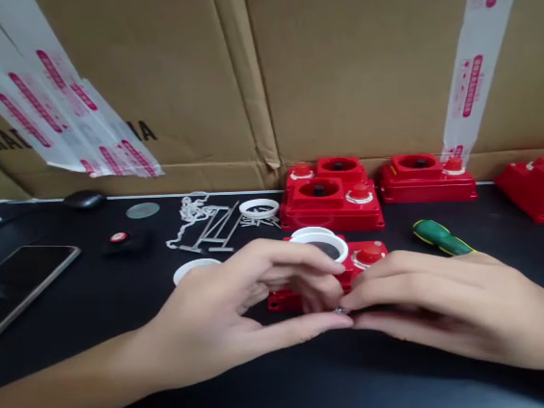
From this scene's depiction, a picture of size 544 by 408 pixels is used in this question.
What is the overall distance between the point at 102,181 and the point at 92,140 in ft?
0.275

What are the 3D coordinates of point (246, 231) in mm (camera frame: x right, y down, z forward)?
(-30, 49, 391)

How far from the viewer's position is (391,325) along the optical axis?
0.526ft

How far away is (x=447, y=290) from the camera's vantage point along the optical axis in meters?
0.123

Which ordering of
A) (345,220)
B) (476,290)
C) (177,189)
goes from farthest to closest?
(177,189) > (345,220) > (476,290)

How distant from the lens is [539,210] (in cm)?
32.9

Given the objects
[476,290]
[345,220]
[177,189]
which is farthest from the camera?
[177,189]

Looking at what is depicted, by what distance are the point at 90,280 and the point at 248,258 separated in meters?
0.298

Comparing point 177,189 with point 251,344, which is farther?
point 177,189

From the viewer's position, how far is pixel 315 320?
16.2 centimetres

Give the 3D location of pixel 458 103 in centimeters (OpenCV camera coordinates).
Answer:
(23.0, -16.1, 36.4)

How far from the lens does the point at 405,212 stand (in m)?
0.394

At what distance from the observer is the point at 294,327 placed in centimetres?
16.0

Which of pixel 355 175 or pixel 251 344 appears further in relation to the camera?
pixel 355 175

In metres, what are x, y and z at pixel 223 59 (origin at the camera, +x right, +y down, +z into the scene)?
(-0.046, -0.200, 0.364)

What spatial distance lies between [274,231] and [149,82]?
26.2 centimetres

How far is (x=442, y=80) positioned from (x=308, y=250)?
0.341 m

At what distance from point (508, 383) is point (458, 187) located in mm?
296

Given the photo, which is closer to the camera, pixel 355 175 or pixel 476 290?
pixel 476 290

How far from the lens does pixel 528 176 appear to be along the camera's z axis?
35.6 cm

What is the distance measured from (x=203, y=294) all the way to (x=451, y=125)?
0.405 m

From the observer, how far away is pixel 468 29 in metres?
0.314

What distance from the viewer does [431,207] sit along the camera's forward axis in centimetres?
39.9
